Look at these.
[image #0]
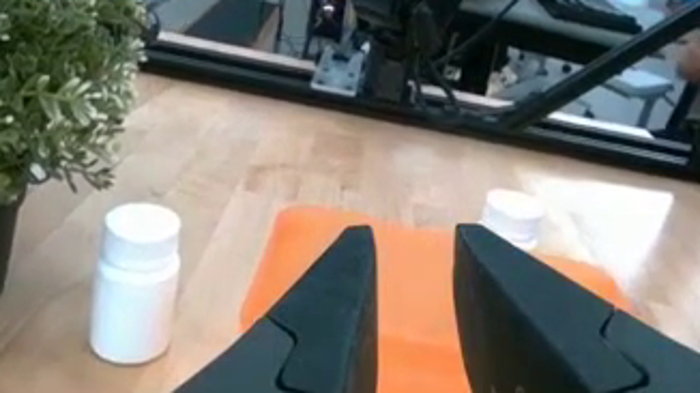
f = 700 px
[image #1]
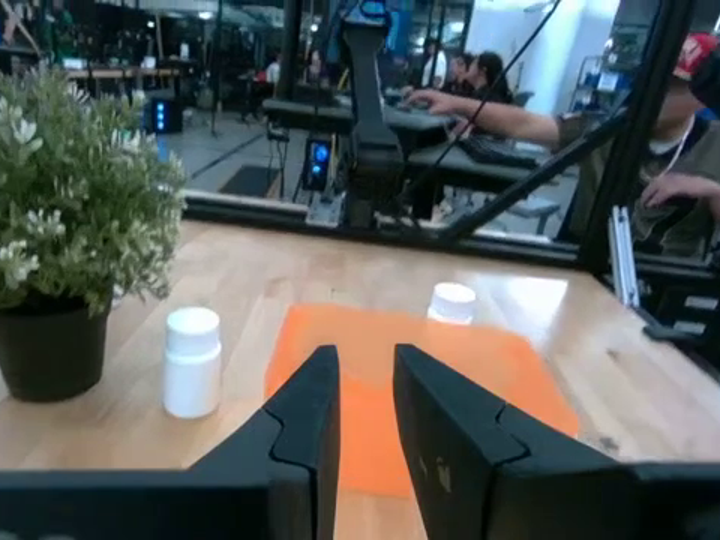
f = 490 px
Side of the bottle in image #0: left.
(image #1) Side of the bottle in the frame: left.
